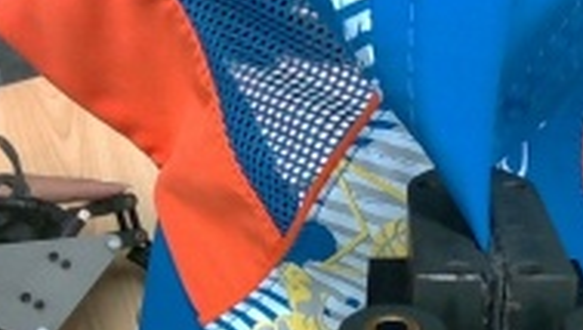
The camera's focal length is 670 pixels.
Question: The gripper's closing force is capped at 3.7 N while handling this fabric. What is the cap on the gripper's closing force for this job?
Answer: The gripper's closing force is capped at 3.7 N.

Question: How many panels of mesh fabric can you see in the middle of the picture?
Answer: There is one panel of mesh fabric.

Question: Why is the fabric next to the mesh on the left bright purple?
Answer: It isn't purple; the fabric to the left of the mesh is bright orange.

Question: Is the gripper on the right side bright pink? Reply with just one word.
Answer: No

Question: What depth would a depth sensor at the camera report for point (44,235)?
Answer: 14.0 inches.

